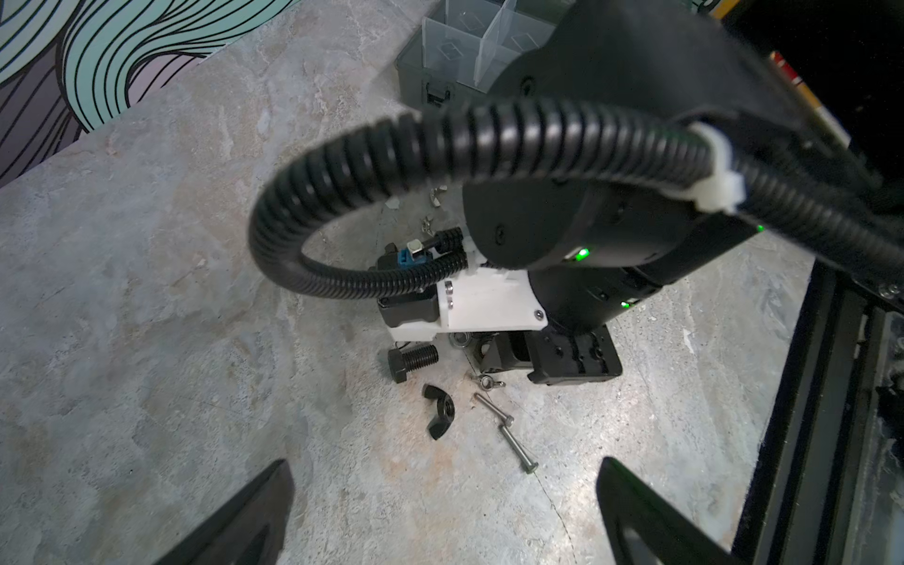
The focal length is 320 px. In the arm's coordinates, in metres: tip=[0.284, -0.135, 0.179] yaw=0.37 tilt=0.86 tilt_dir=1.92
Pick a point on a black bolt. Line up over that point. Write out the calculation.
Black bolt: at (406, 361)
Going straight down, the gripper lands at: (441, 442)
Offset right in the image ≈ -0.029 m
Offset up in the image ≈ 0.057 m
Image right, in the arm's axes = (cos(yaw), sin(yaw)) = (cos(0.37), sin(0.37)) = (0.932, 0.362)
Image up, in the arm's axes = (-sin(yaw), cos(yaw)) = (-0.362, 0.932)
Move = offset right × image right + offset up × image up = -0.029 × (0.932, 0.362) + 0.057 × (-0.362, 0.932) = (-0.048, 0.043) m
Target = tip + move = (0.284, -0.135) + (-0.048, 0.043) = (0.236, -0.092) m
Distance to move = √((-0.048)² + 0.043²) = 0.064 m
Lined up before the move (within 0.02 m)? 0.064 ≥ 0.02, so no
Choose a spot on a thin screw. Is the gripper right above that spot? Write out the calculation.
Thin screw: at (528, 464)
Going straight down, the gripper lands at: (441, 442)
Offset right in the image ≈ 0.069 m
Offset up in the image ≈ -0.015 m
Image right, in the arm's axes = (cos(yaw), sin(yaw)) = (cos(0.37), sin(0.37)) = (0.932, 0.362)
Image up, in the arm's axes = (-sin(yaw), cos(yaw)) = (-0.362, 0.932)
Move = offset right × image right + offset up × image up = 0.069 × (0.932, 0.362) + (-0.015) × (-0.362, 0.932) = (0.070, 0.011) m
Target = tip + move = (0.284, -0.135) + (0.070, 0.011) = (0.354, -0.124) m
Distance to move = √(0.070² + 0.011²) = 0.071 m
Lined up (within 0.02 m)? 0.071 ≥ 0.02, so no
